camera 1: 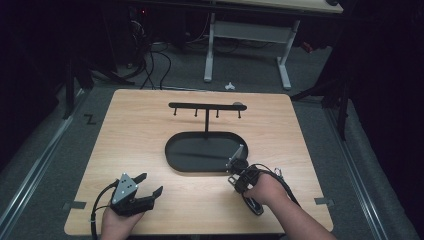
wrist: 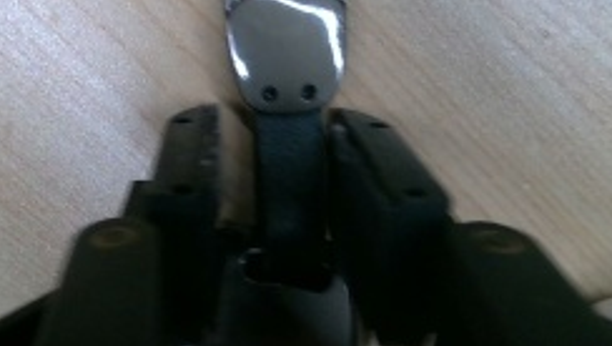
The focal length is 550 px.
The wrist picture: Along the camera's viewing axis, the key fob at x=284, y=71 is 84 mm out.
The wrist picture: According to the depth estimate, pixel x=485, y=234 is 74 mm from the camera.
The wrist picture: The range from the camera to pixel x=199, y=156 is 78 mm.
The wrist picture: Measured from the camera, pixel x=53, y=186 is 106 mm away.
